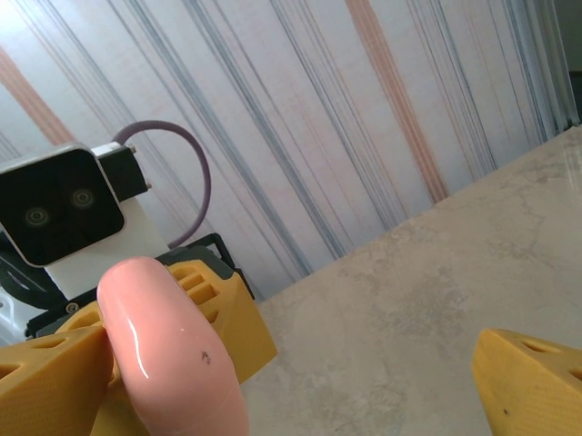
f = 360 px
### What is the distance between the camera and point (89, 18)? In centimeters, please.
approx. 53.8 centimeters

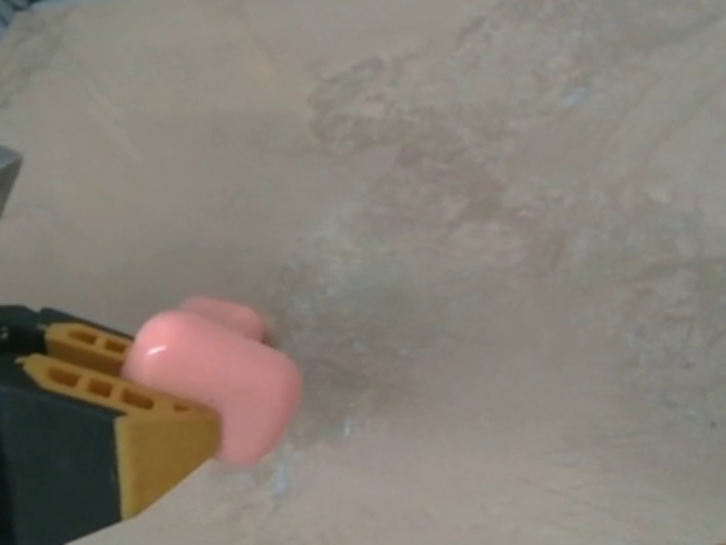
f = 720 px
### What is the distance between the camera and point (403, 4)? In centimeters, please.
approx. 50.6 centimeters

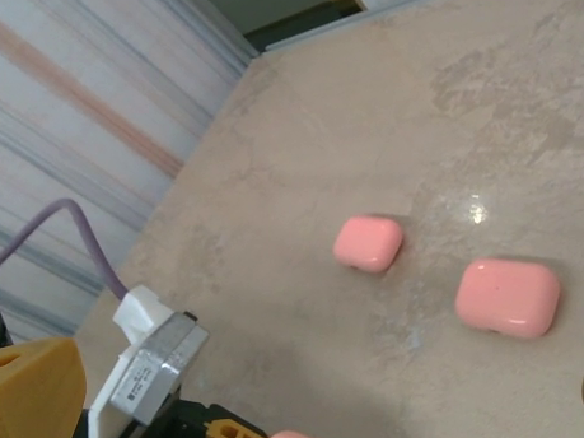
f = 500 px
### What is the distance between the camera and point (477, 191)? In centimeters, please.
approx. 37.0 centimeters

